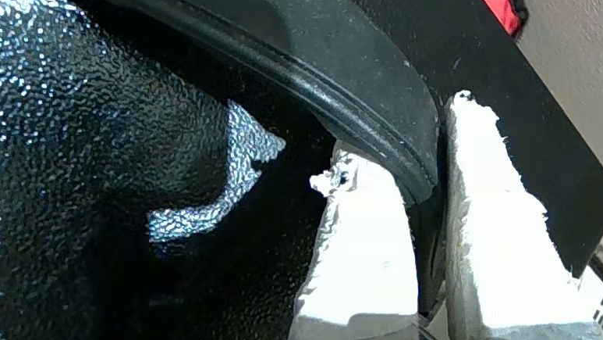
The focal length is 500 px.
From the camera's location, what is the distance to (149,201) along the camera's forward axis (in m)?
0.114

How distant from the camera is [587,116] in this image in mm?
393

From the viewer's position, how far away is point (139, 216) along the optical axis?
0.375ft

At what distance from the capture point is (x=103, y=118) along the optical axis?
0.110 m

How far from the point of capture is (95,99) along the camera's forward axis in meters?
0.111

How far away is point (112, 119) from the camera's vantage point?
0.363ft

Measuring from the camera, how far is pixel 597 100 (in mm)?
369

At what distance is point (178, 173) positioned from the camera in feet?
0.380

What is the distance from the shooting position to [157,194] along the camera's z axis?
0.375 feet
